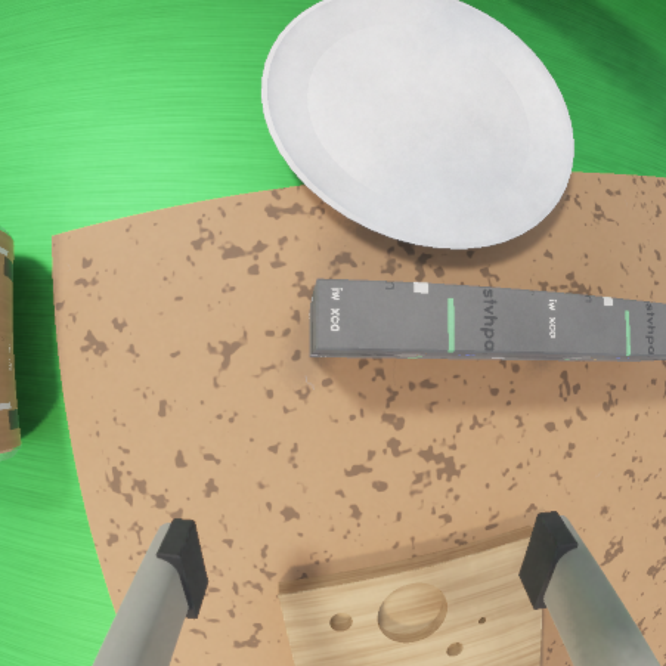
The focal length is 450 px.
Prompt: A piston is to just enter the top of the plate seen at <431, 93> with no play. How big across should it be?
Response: 17.1cm

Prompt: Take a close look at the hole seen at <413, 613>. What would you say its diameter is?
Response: 3.6cm

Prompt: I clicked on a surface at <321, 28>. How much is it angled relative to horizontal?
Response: 27 degrees

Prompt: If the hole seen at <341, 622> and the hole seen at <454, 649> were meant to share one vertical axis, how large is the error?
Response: 6.5cm

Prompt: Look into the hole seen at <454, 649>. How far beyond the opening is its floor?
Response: 0.9cm

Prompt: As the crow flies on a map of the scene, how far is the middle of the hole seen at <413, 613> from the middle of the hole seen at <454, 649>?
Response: 3.6cm

